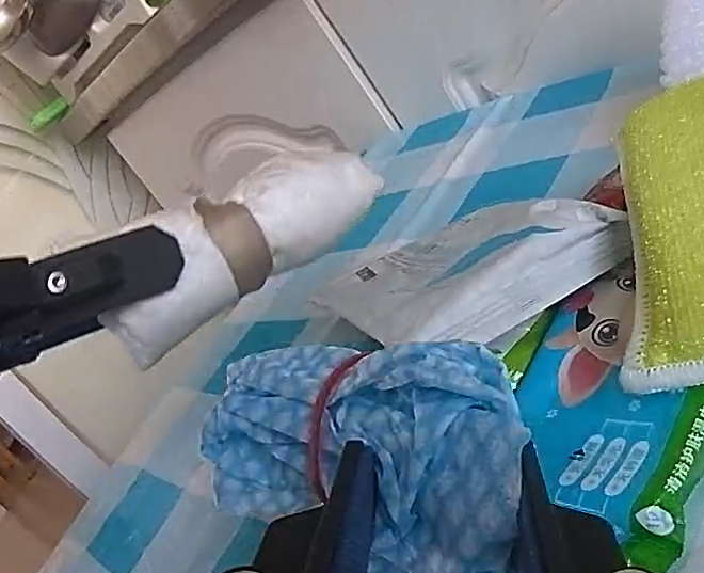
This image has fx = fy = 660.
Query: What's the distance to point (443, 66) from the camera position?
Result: ~445 mm
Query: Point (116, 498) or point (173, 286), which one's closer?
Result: point (173, 286)
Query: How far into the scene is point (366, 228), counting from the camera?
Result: ~393 mm
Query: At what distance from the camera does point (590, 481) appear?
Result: ~146 mm
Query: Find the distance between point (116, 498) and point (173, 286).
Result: ~199 mm
